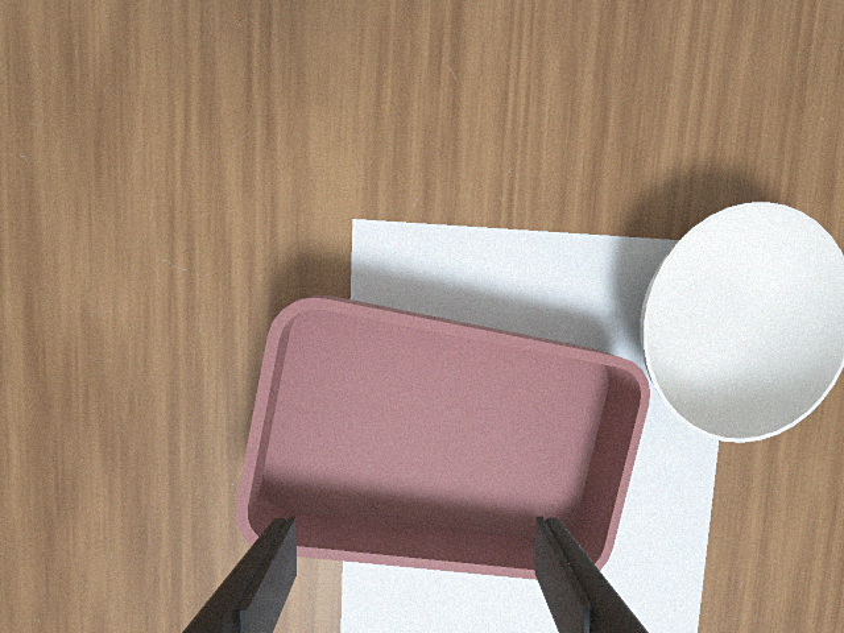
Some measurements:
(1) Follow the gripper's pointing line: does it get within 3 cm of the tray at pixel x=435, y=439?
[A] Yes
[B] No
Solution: [B] No
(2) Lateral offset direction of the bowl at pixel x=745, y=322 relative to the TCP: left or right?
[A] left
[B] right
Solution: [B] right
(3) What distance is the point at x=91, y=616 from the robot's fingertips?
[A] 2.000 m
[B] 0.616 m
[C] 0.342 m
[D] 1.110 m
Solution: [C] 0.342 m
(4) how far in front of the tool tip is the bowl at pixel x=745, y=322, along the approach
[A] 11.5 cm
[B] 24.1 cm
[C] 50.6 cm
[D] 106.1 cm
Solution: [B] 24.1 cm
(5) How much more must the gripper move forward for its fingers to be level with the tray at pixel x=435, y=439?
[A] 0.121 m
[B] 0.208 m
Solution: [B] 0.208 m
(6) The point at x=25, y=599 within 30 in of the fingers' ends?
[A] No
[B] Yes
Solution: [B] Yes
